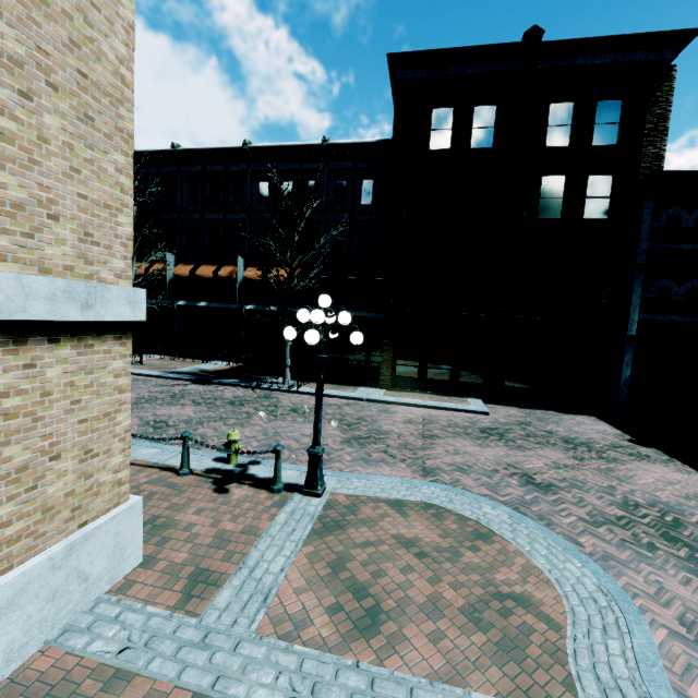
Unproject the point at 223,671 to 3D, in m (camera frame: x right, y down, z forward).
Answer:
(-1.16, 2.97, 3.21)

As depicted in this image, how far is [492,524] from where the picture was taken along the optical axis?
240 inches

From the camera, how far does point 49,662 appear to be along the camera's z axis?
10.6 ft

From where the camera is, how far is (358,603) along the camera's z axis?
409cm

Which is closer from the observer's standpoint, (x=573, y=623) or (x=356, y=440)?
(x=573, y=623)

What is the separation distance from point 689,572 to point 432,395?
1125 cm

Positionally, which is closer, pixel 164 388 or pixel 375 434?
pixel 375 434

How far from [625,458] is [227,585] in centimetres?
1092

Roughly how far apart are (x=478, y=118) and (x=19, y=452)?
1884 cm

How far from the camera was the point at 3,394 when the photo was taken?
9.77ft

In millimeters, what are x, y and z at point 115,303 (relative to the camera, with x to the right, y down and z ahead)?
(-2584, -500, 3855)

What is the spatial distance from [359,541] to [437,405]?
9727mm

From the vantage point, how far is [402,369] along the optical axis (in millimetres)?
17031

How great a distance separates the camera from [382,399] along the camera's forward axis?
14.6 m

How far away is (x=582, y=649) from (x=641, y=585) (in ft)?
6.67

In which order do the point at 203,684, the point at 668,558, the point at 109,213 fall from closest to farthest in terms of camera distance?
the point at 203,684, the point at 109,213, the point at 668,558

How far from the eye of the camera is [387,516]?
6008 mm

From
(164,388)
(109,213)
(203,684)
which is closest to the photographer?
(203,684)

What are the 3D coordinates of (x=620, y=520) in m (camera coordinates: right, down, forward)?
(5.09, 3.23, 6.56)

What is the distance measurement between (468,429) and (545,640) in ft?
26.9

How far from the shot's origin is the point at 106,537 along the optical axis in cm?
399

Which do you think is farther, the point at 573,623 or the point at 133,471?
the point at 133,471

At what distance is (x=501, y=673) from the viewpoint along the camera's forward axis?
3.38m
